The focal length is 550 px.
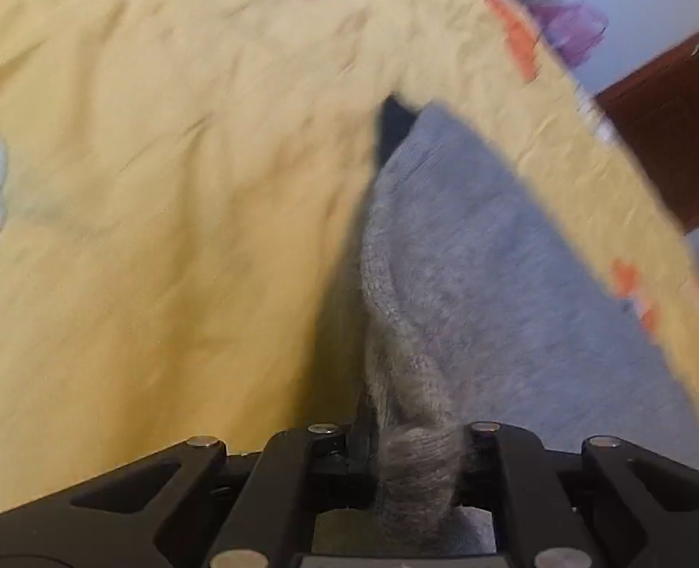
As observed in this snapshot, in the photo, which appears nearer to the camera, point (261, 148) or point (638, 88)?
point (261, 148)

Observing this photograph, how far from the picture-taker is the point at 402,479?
10.3 cm

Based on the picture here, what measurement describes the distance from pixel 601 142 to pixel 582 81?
185.8cm

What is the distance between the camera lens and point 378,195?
22.1 cm

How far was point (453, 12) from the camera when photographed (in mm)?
431

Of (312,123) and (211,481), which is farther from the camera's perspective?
(312,123)

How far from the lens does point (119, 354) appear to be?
0.125m

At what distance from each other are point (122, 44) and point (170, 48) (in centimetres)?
2.1

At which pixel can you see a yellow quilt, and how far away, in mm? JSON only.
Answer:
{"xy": [130, 236], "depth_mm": 141}

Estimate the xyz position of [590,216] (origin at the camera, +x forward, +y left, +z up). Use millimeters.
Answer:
(466, -218, 61)

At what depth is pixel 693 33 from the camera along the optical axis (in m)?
1.865

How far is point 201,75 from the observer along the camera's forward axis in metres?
0.189

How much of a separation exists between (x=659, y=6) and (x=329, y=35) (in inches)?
90.57

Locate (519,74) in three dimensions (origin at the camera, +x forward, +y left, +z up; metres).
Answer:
(0.492, -0.162, 0.204)

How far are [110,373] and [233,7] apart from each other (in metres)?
0.173

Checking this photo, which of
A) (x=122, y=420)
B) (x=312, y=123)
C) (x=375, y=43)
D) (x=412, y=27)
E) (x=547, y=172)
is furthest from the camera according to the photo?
(x=547, y=172)

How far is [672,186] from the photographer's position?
2276 millimetres

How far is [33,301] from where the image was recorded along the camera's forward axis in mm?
114
